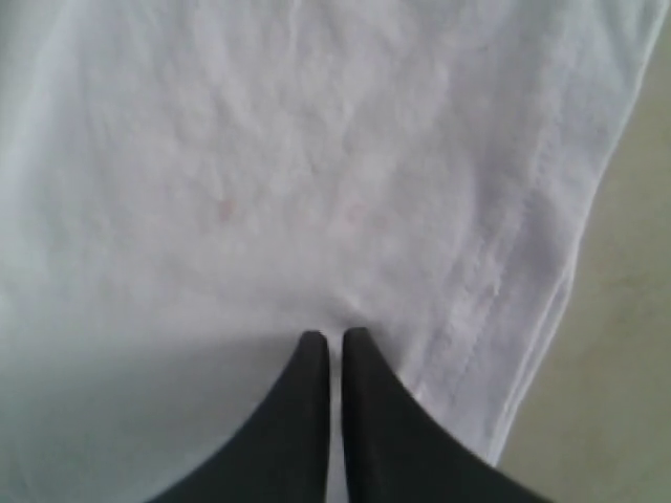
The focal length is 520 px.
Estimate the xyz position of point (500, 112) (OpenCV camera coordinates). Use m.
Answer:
(0.038, -0.027, 0.118)

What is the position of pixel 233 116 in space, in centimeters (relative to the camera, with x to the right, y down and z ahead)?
(-2.4, -2.7, 12.4)

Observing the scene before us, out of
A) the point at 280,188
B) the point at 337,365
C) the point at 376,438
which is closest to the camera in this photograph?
the point at 376,438

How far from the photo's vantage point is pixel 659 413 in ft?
0.39

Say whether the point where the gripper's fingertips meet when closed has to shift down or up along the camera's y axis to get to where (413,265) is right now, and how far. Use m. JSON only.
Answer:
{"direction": "up", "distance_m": 0.025}

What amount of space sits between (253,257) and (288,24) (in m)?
0.06

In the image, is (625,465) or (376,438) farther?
(625,465)

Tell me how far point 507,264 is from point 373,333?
0.04 m

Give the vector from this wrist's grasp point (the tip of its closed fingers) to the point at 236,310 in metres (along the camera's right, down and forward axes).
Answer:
(-0.026, -0.014, 0.008)

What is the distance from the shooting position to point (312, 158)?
0.12 m

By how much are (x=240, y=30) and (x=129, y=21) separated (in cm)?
2.7

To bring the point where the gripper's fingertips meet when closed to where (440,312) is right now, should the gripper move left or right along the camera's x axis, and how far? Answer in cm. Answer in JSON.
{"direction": "right", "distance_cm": 2.4}

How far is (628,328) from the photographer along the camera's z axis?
0.392 ft

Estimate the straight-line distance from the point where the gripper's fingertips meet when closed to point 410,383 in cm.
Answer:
1.8

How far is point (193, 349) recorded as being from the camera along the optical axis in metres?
0.13

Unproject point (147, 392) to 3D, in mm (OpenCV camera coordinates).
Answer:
(-47, 42, 132)

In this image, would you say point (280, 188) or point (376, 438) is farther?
point (280, 188)

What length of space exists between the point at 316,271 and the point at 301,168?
2.5 cm

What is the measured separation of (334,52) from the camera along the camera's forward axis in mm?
121

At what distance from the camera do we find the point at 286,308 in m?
0.13

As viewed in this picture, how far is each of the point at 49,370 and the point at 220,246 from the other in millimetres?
57

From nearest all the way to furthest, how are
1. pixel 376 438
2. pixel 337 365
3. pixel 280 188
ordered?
pixel 376 438, pixel 337 365, pixel 280 188

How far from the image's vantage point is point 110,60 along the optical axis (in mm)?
126

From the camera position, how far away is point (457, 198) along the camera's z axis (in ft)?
0.40

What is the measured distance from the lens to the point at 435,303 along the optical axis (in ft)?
0.41

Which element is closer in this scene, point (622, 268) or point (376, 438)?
point (376, 438)

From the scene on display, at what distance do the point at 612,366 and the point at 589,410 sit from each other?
0.01 m
